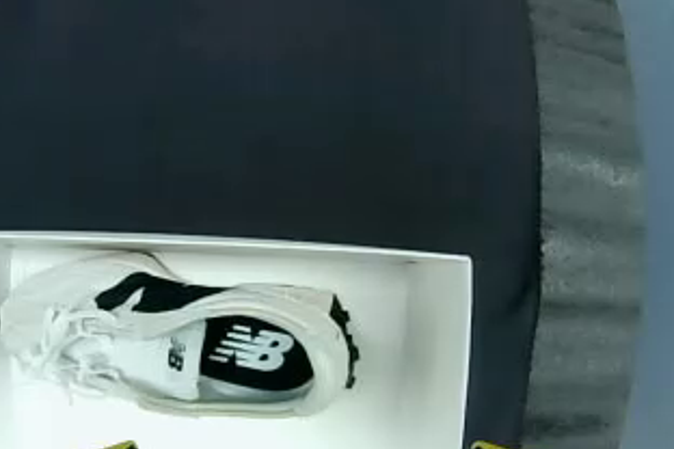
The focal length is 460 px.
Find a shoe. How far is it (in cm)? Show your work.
Pixel: (106, 327)
Edges: (162, 411), (188, 284)
Apparent size = sqrt((188 - 162)**2 + (411 - 284)**2) = 130 px
True size ~ 8.9 cm
Distance = focal length * true size / apparent size = 460 * 8.9 / 130 = 31.5 cm
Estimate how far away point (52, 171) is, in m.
0.370
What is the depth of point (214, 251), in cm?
36.2
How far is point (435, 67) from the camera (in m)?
0.358
